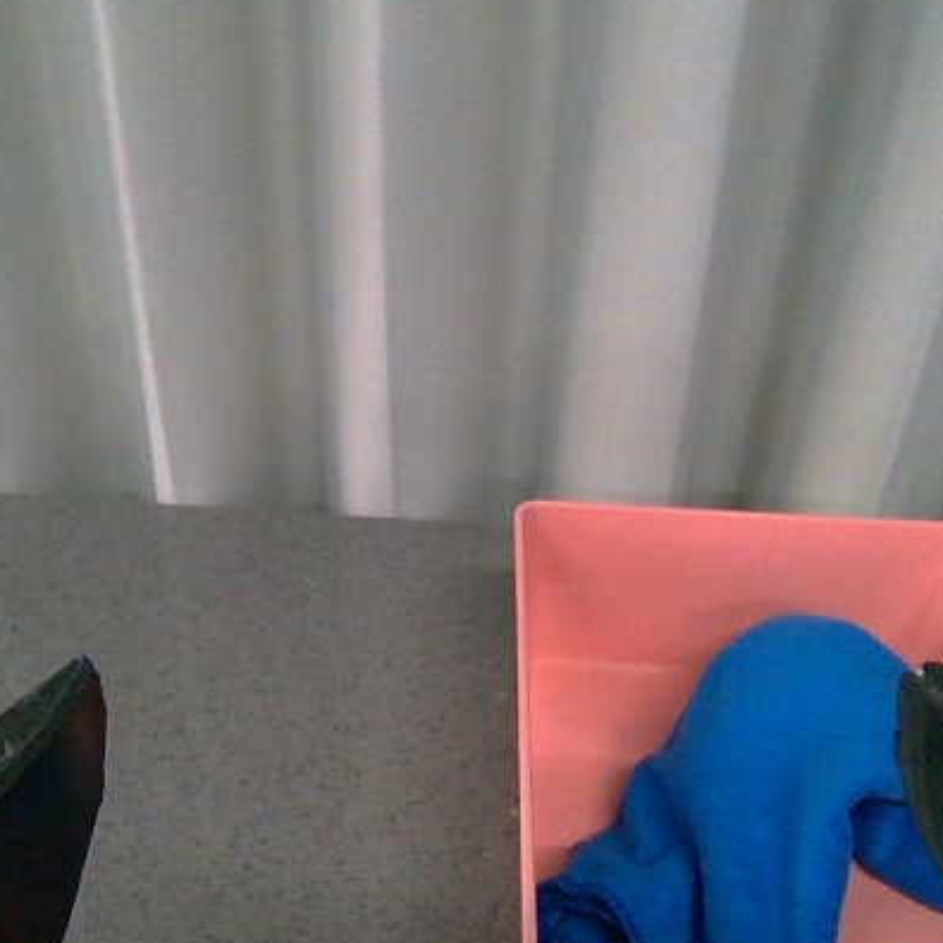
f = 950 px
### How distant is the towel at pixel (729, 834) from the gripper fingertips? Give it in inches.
12.7 inches

